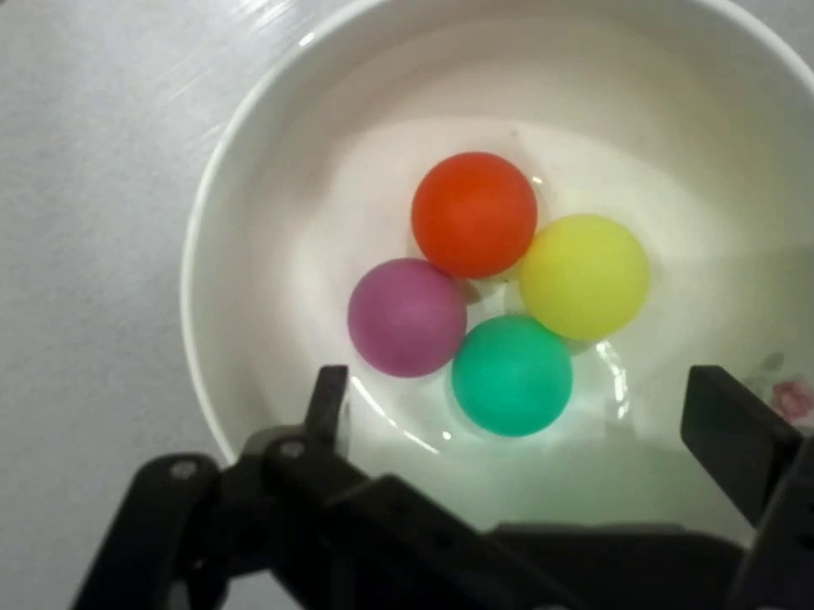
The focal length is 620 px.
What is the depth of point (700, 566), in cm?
8.8
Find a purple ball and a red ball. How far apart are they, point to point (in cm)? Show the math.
Purple ball: pixel (407, 317), depth ≈ 19.0 cm
Red ball: pixel (475, 214), depth ≈ 18.4 cm
Gap in the image plane ≈ 3.6 cm
Depth gap = 19.0 - 18.4 = 0.6 cm
Straight-line distance = sqrt(gap in the image plane^2 + depth gap^2) = sqrt(3.6^2 + 0.6^2) = 3.6 cm
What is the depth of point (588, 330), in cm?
19.1
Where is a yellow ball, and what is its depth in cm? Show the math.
Position in the image: (585, 277)
Edge pixels: (552, 331), (618, 222)
Size in pixels = sqrt((618 - 552)^2 + (331 - 222)^2) = 127 px
True size ≈ 3.8 cm
Distance from the camera = focal length * true size / size in pixels = 620 * 3.8 / 127 = 18.6 cm
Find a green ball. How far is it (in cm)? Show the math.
Position in the image: (512, 374)
Edge pixels: (458, 349), (567, 403)
Size in pixels = sqrt((567 - 458)^2 + (403 - 349)^2) = 122 px
True size ≈ 3.7 cm
Distance from the camera = focal length * true size / size in pixels = 620 * 3.7 / 122 = 18.8 cm
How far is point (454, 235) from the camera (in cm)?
18.5
